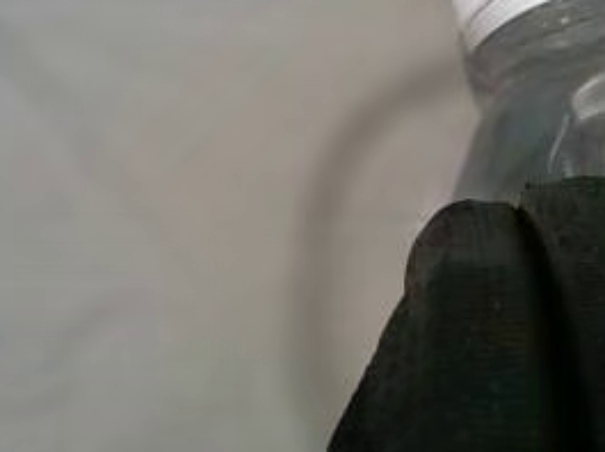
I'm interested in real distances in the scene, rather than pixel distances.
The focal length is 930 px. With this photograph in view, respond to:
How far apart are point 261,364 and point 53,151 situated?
0.153ft

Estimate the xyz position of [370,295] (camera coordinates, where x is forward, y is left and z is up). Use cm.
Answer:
(13.2, -1.0, -1.0)

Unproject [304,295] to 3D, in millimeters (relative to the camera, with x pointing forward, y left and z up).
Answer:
(135, -1, -10)

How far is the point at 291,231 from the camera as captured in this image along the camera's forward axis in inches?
5.39

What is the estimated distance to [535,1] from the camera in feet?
0.414

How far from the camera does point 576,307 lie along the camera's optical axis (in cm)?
6.6

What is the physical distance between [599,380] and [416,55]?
0.080 m

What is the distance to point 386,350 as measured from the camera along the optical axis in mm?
72

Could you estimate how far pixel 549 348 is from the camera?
6.4cm

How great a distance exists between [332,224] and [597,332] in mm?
74

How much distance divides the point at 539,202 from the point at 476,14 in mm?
59

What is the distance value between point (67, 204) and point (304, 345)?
0.043 meters

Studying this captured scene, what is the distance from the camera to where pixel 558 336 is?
6.4 centimetres

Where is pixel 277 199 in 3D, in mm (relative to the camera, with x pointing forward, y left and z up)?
(138, 3, 4)

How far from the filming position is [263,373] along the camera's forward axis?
0.136 meters

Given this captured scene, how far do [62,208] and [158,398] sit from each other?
0.107 ft

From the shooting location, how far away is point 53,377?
0.141m

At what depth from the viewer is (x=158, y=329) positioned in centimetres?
14.1
